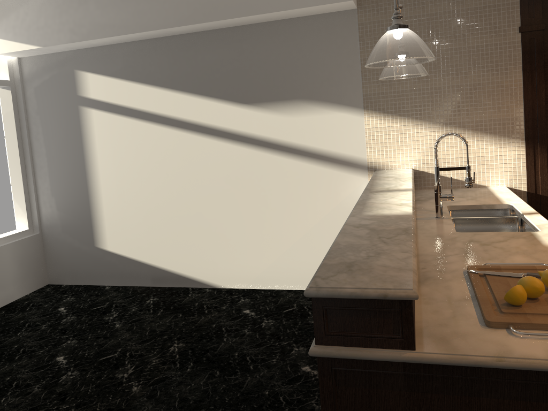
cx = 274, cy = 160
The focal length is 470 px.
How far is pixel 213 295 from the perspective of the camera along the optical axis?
4.47 m

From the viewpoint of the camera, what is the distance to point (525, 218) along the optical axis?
2.80 m

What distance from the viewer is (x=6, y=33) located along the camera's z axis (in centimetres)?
469

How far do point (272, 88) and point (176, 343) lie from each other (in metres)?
2.28

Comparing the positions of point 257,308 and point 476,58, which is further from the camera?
point 257,308

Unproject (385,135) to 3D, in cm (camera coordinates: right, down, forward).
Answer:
(96, -22, 407)

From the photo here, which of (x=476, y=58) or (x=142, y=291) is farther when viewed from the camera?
(x=142, y=291)

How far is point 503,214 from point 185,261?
2954 millimetres

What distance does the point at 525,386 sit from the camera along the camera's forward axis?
4.25 ft

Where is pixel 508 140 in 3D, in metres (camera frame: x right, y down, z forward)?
(1.89, -0.16, 3.80)

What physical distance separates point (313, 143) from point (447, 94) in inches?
47.2

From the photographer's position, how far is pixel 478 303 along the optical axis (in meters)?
1.62

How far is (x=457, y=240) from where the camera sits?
2.43m

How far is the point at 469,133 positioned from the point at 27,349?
154 inches

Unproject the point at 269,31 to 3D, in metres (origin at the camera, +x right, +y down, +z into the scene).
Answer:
(-0.04, -1.16, 4.26)

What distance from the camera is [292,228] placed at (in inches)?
173

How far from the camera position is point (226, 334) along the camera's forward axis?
11.9ft

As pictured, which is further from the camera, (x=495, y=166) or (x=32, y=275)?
(x=32, y=275)

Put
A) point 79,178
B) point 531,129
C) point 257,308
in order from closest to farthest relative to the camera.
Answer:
point 531,129 < point 257,308 < point 79,178

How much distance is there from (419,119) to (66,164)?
3605mm

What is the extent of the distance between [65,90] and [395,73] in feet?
11.6

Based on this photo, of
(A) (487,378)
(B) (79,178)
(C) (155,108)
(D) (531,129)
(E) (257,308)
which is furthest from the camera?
(B) (79,178)

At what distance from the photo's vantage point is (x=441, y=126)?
12.9 feet
